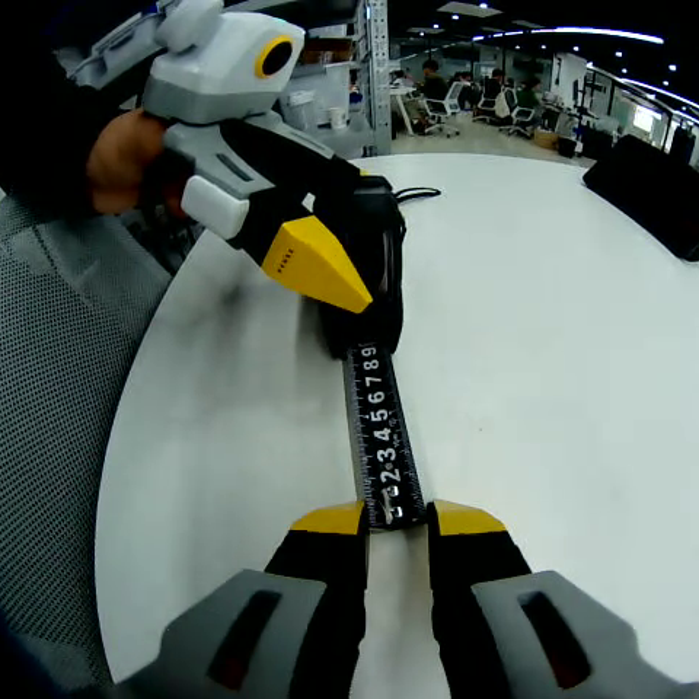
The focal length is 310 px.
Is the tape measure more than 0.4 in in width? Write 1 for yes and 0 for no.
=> 1
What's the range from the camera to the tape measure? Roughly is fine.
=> 5 in
